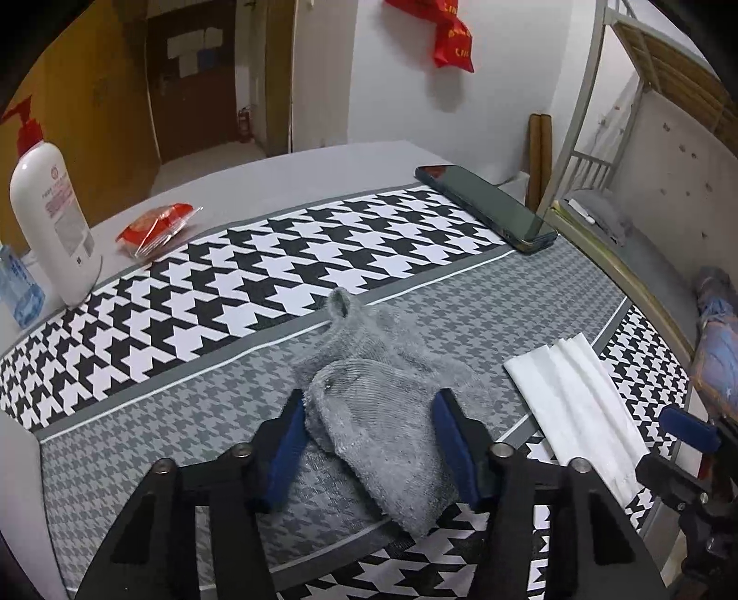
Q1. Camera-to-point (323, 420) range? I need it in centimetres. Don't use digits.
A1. ten centimetres

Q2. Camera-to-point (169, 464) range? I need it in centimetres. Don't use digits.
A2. six centimetres

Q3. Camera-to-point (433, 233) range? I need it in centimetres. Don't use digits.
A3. twenty-three centimetres

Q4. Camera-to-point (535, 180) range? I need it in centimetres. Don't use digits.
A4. one hundred sixty-three centimetres

